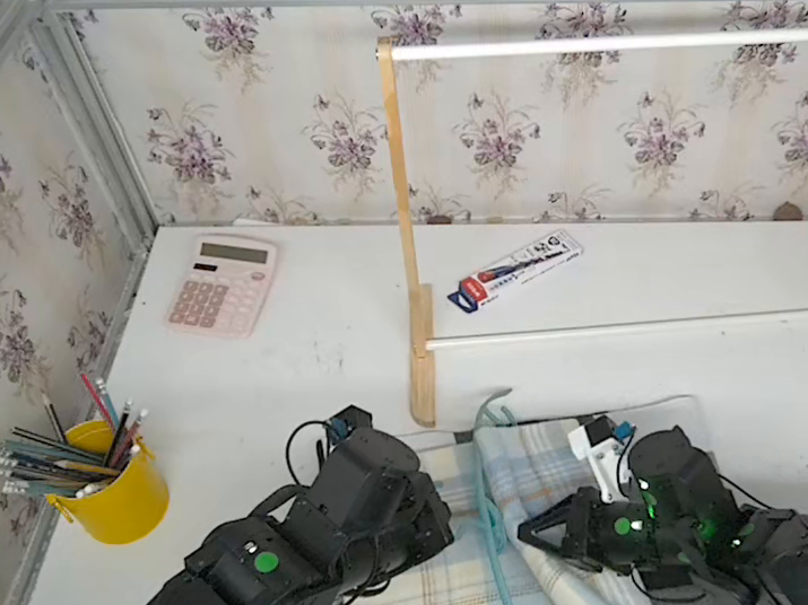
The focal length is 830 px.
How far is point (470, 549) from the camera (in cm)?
87.5
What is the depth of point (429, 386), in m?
1.043
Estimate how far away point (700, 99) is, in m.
1.132
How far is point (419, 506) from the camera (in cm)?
69.3
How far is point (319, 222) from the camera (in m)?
1.261
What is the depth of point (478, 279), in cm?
114.8
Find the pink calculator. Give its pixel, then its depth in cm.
(222, 287), 113.1 cm
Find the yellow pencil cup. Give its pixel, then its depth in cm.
(135, 509), 88.6 cm
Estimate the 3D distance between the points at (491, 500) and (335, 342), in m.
0.350
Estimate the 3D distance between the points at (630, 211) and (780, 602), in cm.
72.6
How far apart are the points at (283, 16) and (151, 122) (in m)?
0.260
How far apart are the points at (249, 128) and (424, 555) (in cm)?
71.1
